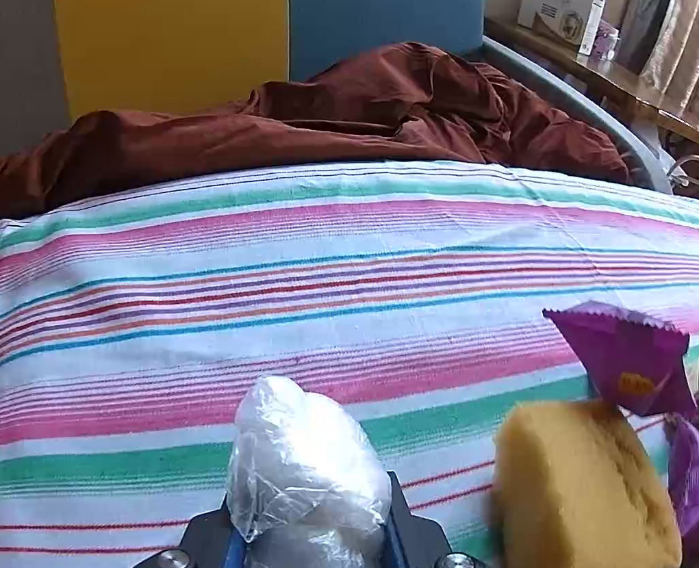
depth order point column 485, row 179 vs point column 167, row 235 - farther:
point column 485, row 179
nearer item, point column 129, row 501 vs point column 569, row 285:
point column 129, row 501
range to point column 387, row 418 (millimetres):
137
